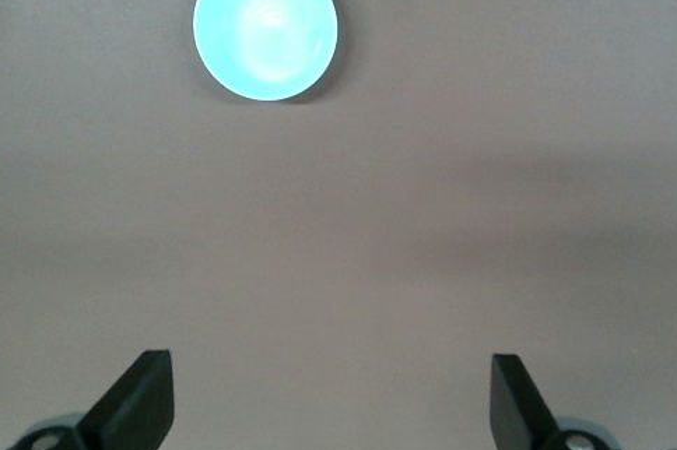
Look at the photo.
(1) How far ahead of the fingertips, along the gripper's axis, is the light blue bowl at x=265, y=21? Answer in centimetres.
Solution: 34.1 cm.
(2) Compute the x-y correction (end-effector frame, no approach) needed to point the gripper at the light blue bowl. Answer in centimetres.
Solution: 8.2 cm left and 15.4 cm up, roughly.
